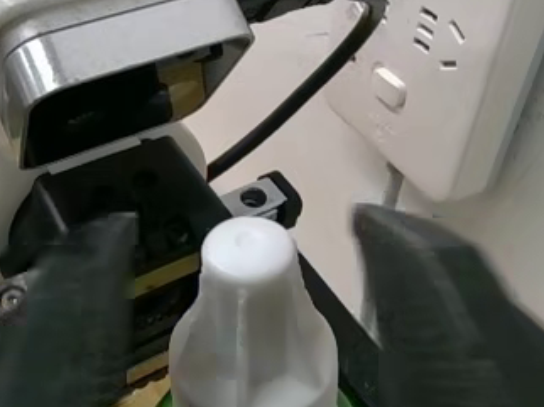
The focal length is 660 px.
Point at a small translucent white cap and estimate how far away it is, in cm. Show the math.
Position in the image: (254, 362)
Opposite edges: (169, 354), (337, 354)
Size in the image = 337 - 169 = 168 px
Real size ~ 2.5 cm
Distance = focal length * real size / size in the image = 660 * 2.5 / 168 = 9.8 cm
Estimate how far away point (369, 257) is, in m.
0.089
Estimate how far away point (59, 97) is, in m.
0.105
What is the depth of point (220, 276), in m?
0.089
